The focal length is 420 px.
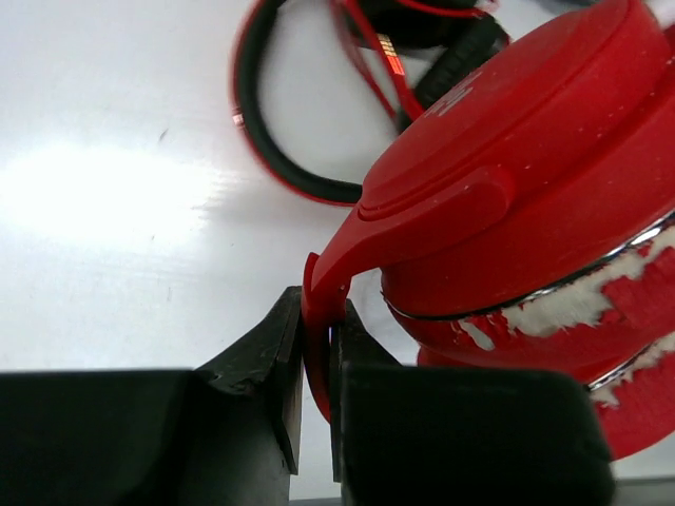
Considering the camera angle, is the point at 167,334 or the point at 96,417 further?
the point at 167,334

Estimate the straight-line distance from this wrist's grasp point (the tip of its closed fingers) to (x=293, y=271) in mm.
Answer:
164

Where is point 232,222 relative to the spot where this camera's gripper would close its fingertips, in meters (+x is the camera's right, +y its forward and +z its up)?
(-0.069, 0.146, 0.041)

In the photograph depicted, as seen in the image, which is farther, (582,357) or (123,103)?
(123,103)

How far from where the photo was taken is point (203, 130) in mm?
284

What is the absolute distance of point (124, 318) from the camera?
285mm

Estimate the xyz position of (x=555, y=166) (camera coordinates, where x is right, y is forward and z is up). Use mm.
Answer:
(40, 75, 17)

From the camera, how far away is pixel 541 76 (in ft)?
0.257

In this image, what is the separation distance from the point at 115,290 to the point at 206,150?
0.375ft

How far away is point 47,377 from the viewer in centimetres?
3.5

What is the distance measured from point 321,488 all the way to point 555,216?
12.93 inches

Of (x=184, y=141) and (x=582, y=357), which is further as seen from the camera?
(x=184, y=141)

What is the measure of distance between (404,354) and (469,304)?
0.263m

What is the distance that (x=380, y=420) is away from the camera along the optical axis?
1.28 inches

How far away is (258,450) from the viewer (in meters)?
0.060

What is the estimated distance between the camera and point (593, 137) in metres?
0.073

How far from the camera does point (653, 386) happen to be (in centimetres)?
9.3

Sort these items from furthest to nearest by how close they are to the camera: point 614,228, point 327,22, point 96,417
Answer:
point 327,22
point 614,228
point 96,417

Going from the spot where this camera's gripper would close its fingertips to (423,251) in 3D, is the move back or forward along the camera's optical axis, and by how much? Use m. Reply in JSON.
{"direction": "back", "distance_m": 0.062}

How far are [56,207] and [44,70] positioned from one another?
85 mm

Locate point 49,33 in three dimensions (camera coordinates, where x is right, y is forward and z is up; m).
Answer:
(-0.180, 0.255, 0.139)

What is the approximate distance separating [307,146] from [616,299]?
0.838 feet

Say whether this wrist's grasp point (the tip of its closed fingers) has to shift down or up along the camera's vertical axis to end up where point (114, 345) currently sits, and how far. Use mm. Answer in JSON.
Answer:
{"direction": "down", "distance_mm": 45}

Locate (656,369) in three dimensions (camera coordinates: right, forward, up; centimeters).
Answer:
(7.1, 9.1, -2.5)

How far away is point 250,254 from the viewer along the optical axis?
301mm

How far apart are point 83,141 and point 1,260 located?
92 millimetres

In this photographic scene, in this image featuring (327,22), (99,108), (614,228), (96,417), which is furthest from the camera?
(327,22)
